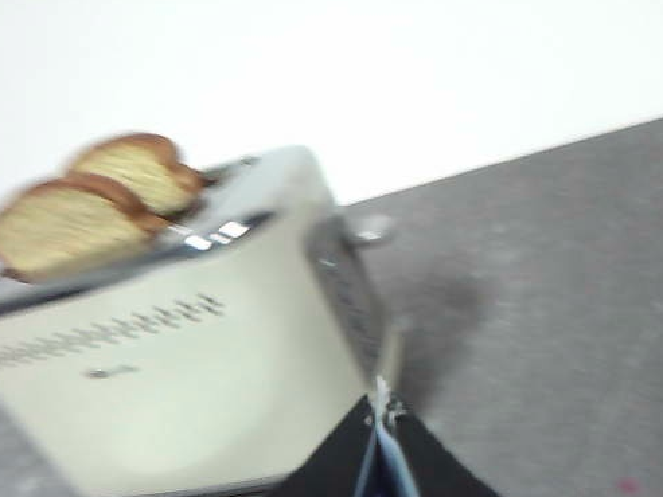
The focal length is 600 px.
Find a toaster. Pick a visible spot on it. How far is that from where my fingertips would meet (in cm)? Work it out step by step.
Where the fingertips would meet: pixel (379, 409), depth ~ 13.4 cm
Toaster: pixel (186, 371), depth ~ 34.3 cm
Ahead = object depth - fingertip depth = 34.3 - 13.4 = 20.9 cm
Right of the fingertips ~ -11.0 cm
Down from the fingertips ~ 1.9 cm
Total distance = sqrt(ahead**2 + right**2 + down**2) = sqrt(20.9**2 + (-11.0)**2 + 1.9**2) = 23.7 cm
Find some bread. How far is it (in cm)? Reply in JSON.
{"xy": [141, 160], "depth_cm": 39.4}
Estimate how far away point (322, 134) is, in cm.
78.1
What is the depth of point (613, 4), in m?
0.652
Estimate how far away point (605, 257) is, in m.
0.503
